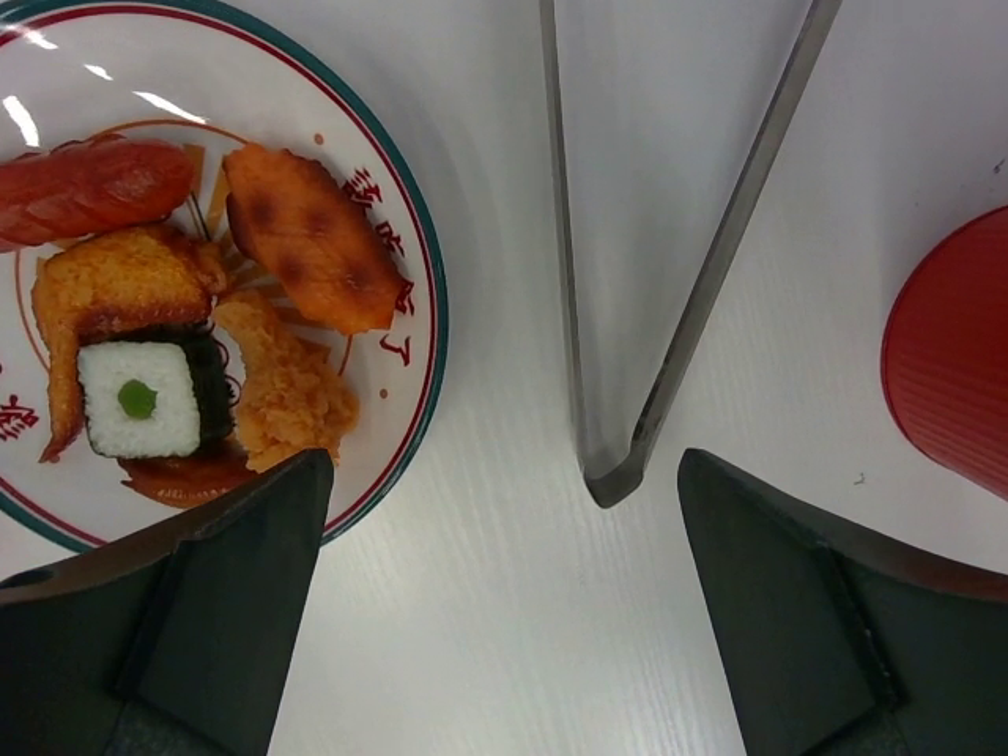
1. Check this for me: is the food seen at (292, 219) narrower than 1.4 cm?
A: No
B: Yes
A
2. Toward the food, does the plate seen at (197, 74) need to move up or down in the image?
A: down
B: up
A
